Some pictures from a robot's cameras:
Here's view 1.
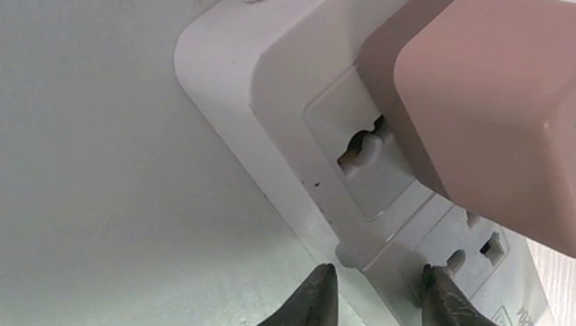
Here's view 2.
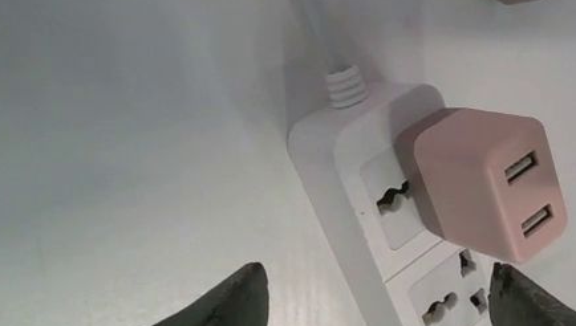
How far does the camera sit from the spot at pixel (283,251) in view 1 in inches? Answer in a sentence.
The camera sees the spot at pixel (283,251) in view 1 at a depth of 6.1 inches.

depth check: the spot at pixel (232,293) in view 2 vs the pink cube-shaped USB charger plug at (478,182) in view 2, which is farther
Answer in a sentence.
Of the spot at pixel (232,293) in view 2 and the pink cube-shaped USB charger plug at (478,182) in view 2, the more distant from the viewpoint is the pink cube-shaped USB charger plug at (478,182) in view 2.

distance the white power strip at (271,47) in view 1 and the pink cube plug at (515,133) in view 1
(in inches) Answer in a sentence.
The actual distance between the white power strip at (271,47) in view 1 and the pink cube plug at (515,133) in view 1 is close to 1.7 inches.

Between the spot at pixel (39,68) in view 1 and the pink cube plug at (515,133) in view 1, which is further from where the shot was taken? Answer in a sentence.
Between the pink cube plug at (515,133) in view 1 and the spot at pixel (39,68) in view 1, the object deeper in the scene is the spot at pixel (39,68) in view 1.

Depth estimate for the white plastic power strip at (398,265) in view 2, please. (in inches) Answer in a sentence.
The depth of the white plastic power strip at (398,265) in view 2 is 7.6 inches.

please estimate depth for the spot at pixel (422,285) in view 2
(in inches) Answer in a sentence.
The distance between the lens and the spot at pixel (422,285) in view 2 is 7.8 inches.

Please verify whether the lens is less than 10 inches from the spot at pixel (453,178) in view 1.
Yep.

